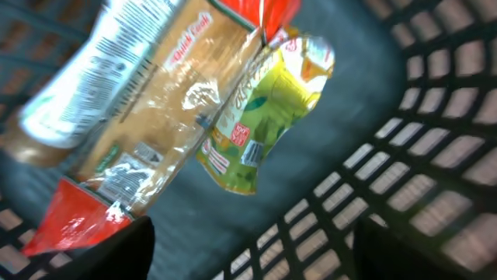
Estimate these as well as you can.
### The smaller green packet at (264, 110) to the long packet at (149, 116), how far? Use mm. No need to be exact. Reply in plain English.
approx 91 mm

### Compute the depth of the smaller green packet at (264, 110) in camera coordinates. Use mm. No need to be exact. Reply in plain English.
181 mm, roughly.

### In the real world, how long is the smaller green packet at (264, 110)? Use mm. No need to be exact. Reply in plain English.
About 132 mm.

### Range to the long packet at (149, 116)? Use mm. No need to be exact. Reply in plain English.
About 196 mm.

